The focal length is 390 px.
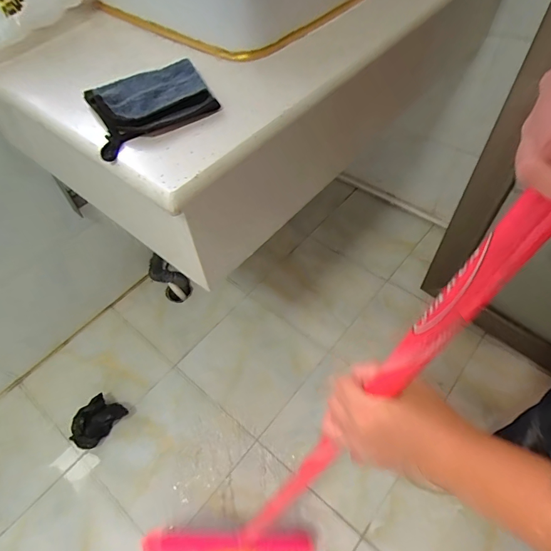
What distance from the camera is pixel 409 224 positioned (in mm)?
1357

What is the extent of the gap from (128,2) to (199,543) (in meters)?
0.954

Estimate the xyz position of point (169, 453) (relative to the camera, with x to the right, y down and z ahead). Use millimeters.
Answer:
(-249, 420, 927)

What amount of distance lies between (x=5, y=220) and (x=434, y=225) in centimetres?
120.3

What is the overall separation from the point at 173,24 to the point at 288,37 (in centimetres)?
48.2

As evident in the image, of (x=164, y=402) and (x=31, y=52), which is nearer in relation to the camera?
(x=31, y=52)

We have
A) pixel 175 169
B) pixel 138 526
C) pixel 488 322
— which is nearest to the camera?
pixel 175 169

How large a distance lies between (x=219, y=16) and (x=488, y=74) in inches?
26.03

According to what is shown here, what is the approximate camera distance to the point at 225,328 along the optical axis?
1123 millimetres

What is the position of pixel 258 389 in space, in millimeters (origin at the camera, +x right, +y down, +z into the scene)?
(-45, 295, 1021)

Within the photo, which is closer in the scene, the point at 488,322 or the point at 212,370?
the point at 212,370

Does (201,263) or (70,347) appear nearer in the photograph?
(201,263)

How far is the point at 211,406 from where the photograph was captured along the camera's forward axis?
3.258 ft

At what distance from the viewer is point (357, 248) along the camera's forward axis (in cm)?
130.8

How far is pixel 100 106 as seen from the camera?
1.285 feet

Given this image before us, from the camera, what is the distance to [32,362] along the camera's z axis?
1.003 meters

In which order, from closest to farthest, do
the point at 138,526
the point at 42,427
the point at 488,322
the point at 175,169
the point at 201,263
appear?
1. the point at 175,169
2. the point at 201,263
3. the point at 138,526
4. the point at 42,427
5. the point at 488,322

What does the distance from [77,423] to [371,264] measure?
0.916 m

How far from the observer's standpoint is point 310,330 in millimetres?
1114

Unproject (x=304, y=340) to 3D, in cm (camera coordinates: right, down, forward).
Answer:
(8.1, 18.3, 109.7)

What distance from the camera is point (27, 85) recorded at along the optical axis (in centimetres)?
46.6

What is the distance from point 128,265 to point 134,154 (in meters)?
0.774

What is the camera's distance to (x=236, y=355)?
1.082 metres
